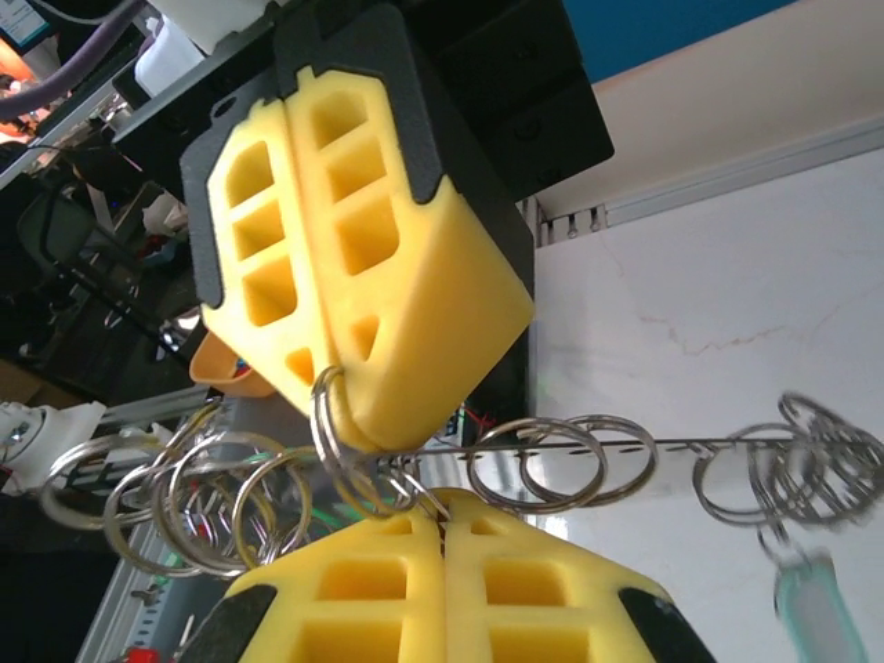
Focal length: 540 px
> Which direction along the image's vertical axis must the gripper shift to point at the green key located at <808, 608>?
In the picture, down.
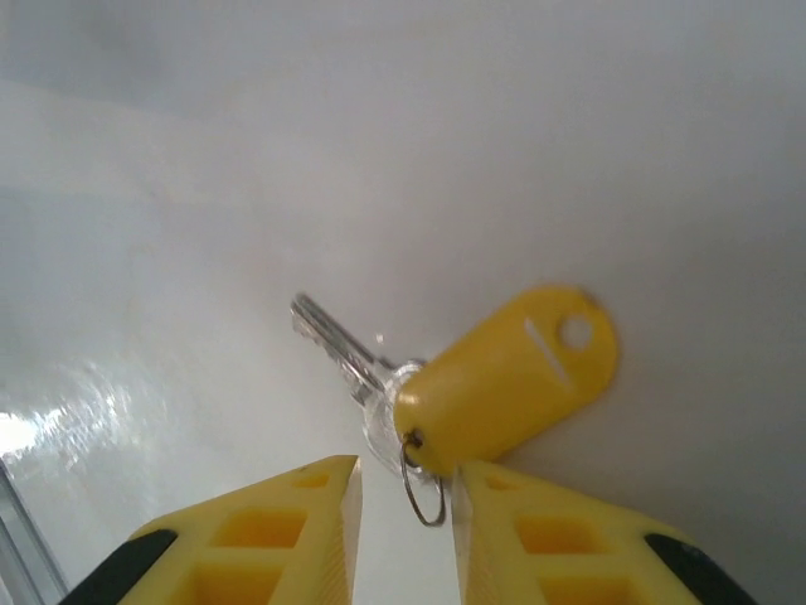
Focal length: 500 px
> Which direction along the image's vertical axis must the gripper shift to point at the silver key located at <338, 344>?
In the picture, up.
